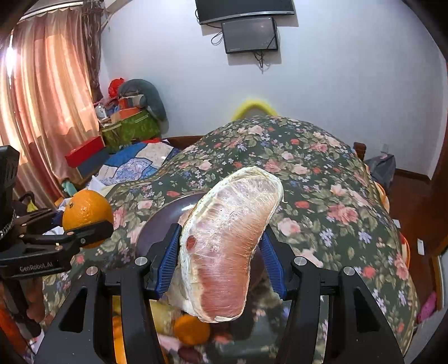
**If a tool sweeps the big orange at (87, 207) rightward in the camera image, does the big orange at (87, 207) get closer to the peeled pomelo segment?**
Yes

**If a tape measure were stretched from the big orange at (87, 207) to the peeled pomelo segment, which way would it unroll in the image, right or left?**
Right

